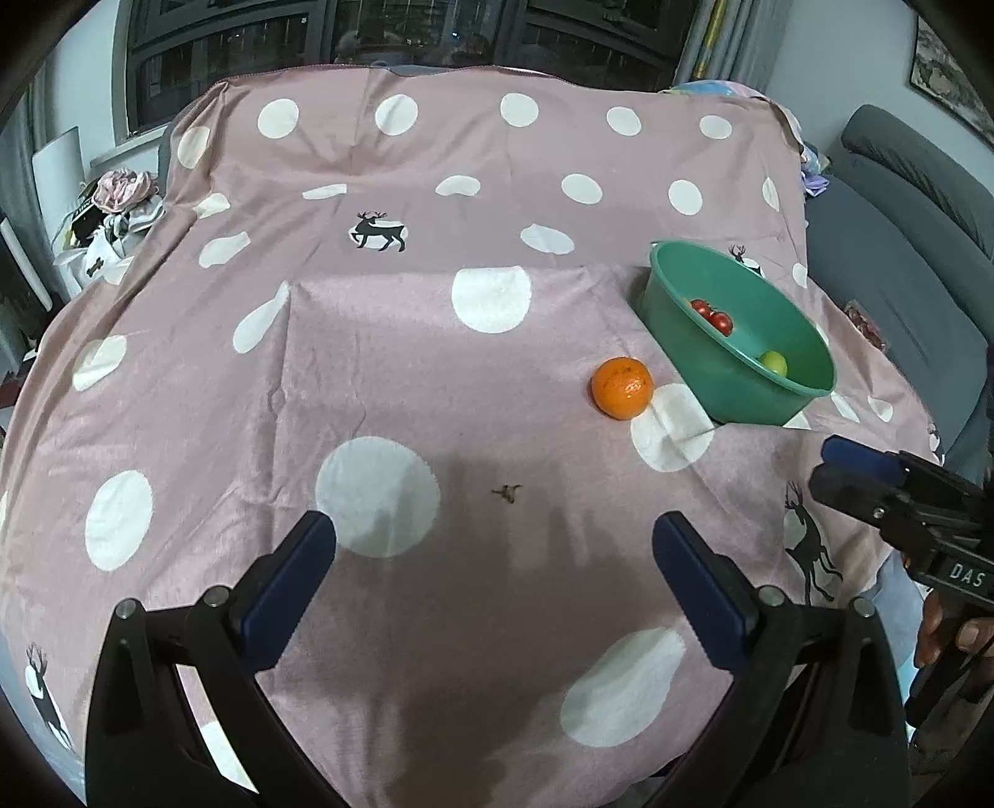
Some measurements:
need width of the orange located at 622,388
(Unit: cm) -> 4.2 cm
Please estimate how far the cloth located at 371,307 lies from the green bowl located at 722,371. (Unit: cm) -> 26.6 cm
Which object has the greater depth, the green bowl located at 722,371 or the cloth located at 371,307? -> The cloth
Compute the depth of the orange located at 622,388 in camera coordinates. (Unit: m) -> 0.242 m
